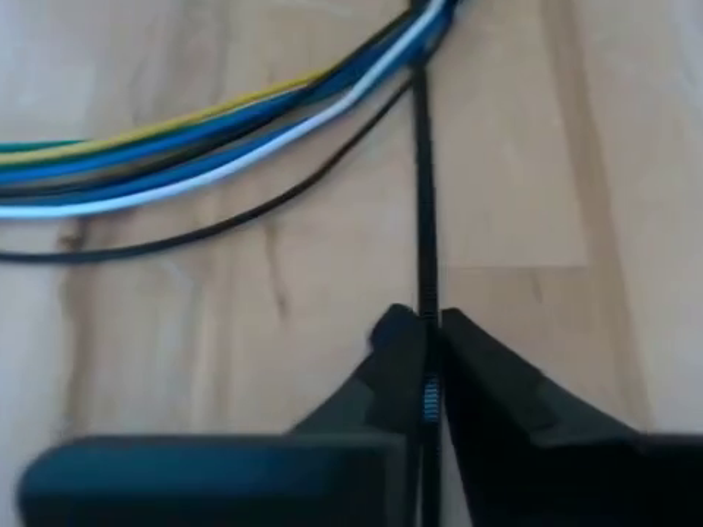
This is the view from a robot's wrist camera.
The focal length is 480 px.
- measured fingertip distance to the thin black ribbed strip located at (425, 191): 3.9 cm
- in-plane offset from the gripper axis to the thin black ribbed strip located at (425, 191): 0.1 cm to the left / 3.0 cm up
